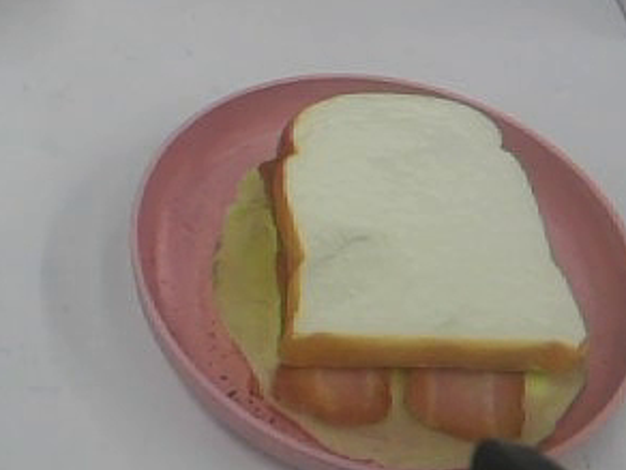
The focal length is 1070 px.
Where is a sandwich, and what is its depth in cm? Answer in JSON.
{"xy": [401, 314], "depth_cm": 38.3}
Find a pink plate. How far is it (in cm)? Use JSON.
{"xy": [230, 138], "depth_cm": 48.5}
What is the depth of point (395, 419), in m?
0.39
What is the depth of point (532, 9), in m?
0.60
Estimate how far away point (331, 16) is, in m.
0.58
